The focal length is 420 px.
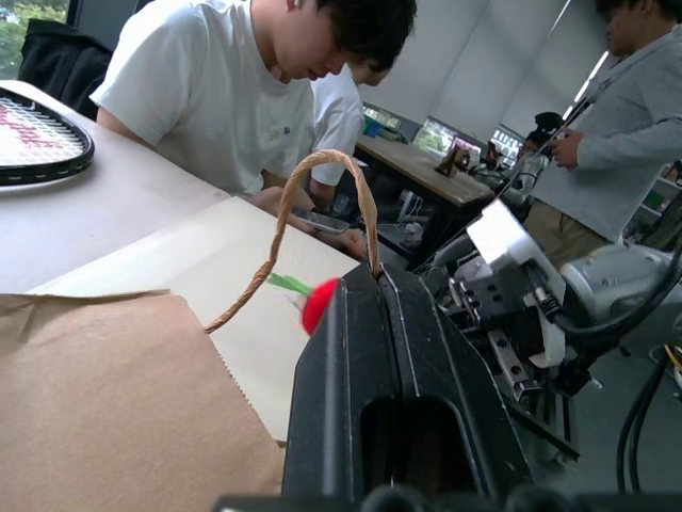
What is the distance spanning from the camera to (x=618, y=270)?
24.8cm

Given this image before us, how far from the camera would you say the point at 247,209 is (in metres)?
0.657

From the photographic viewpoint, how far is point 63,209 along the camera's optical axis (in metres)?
0.429

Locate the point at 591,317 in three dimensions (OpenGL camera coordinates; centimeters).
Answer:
(14.1, -3.5, -23.6)

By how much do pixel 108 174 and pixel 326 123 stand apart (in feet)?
2.038

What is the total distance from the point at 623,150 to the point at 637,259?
3.253 feet

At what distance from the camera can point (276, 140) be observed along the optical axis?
862 mm

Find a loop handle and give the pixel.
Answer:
(310, 172)

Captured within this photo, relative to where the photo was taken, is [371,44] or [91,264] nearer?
[91,264]

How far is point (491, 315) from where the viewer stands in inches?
9.13

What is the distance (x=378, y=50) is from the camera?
649 mm

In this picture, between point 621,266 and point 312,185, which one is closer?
point 621,266

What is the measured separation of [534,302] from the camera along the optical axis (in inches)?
8.86

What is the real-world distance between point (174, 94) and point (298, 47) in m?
0.215

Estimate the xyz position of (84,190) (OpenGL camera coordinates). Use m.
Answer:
(-0.301, 0.076, -0.479)

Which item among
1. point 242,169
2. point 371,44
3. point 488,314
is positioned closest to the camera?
point 488,314

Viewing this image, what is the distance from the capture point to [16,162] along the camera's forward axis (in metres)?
0.443

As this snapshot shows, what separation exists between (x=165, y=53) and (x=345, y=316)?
0.718 metres
